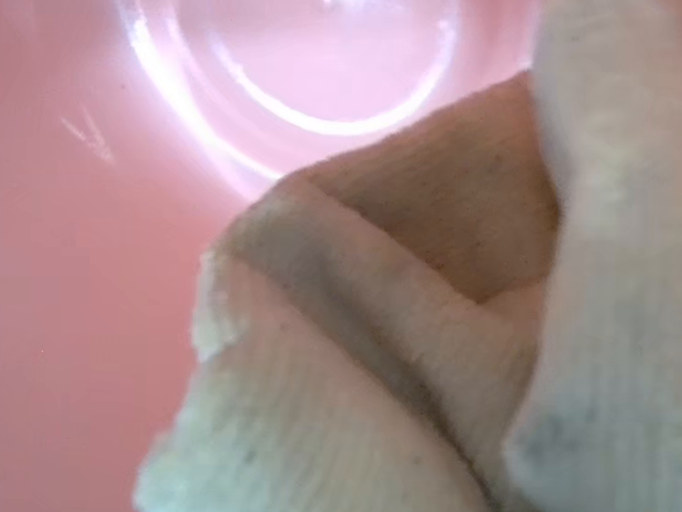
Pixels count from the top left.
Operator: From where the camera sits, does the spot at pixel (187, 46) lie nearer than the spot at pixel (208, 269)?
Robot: No
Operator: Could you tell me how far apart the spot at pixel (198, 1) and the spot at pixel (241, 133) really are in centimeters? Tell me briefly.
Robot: Roughly 3 cm.
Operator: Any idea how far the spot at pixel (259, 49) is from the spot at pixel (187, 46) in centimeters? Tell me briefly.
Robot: Roughly 2 cm in a straight line.
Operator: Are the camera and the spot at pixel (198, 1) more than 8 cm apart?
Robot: Yes
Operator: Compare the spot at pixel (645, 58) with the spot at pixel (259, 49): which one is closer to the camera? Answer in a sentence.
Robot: That's the spot at pixel (645, 58).
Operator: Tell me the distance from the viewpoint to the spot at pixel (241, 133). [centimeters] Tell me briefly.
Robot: 16 cm from the camera.
